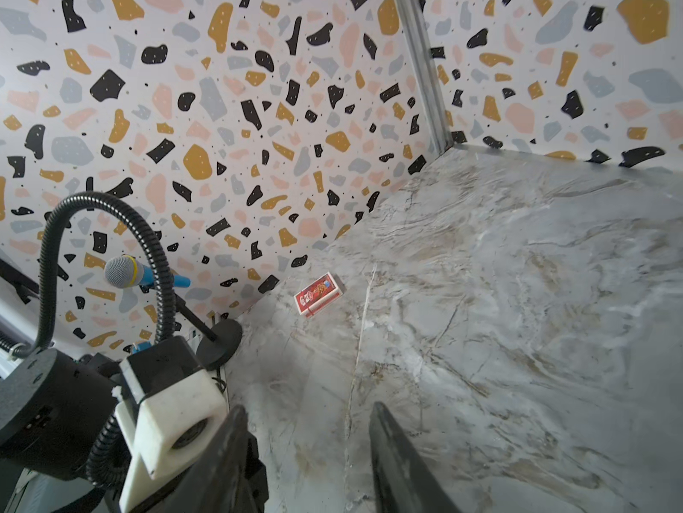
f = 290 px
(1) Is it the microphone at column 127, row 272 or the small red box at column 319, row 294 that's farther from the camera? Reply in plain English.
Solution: Farther: the small red box
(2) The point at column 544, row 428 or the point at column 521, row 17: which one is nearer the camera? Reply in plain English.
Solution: The point at column 544, row 428 is closer to the camera.
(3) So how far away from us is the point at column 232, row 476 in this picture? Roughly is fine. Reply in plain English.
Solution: Depth: 7 cm.
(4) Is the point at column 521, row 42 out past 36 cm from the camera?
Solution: Yes
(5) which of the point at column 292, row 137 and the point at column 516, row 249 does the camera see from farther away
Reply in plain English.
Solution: The point at column 292, row 137 is the more distant one.
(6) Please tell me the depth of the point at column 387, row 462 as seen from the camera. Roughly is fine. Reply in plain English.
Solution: Approximately 8 cm.
